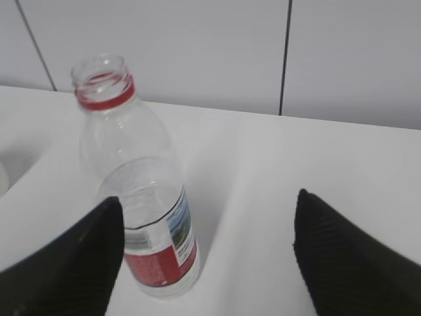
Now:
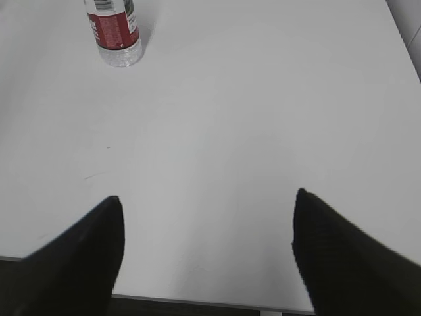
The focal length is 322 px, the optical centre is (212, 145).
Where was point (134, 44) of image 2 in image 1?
[186, 274]
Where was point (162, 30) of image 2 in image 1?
[236, 222]
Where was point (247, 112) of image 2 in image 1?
out of view
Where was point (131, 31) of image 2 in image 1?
[181, 263]
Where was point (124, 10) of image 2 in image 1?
[171, 244]
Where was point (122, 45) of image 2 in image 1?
[164, 283]
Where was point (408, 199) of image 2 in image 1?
out of view
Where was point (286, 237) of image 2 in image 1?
out of view
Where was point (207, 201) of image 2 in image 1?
out of view
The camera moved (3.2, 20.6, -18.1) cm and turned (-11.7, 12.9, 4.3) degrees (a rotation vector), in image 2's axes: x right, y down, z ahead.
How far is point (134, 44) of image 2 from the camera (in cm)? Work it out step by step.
Match in image 1: (186, 274)
Lens distortion: small
With the camera's turn undone = (186, 274) rotated by (11.7, -12.9, -4.3) degrees = (121, 210)
Disparity in y = 210 − 44 = 166 px
Pixels from centre = 210 − 145 = 65 px
Depth = (focal length × move down − pixels from centre × move ahead) ÷ disparity = (322 × 20.6 − 65 × (-18.1)) ÷ 166 = (6633.2 − (-1176.5)) ÷ 166 = 7809.7 ÷ 166 = 47.0 cm
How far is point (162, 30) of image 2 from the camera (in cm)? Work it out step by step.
Match in image 1: (236, 222)
Lens distortion: small
With the camera's turn undone = (236, 222) rotated by (11.7, -12.9, -4.3) degrees = (166, 156)
Disparity in y = 156 − 30 = 126 px
Pixels from centre = 156 − 145 = 11 px
Depth = (focal length × move down − pixels from centre × move ahead) ÷ disparity = (322 × 20.6 − 11 × (-18.1)) ÷ 126 = (6633.2 − (-199.1)) ÷ 126 = 6832.3 ÷ 126 = 54.2 cm
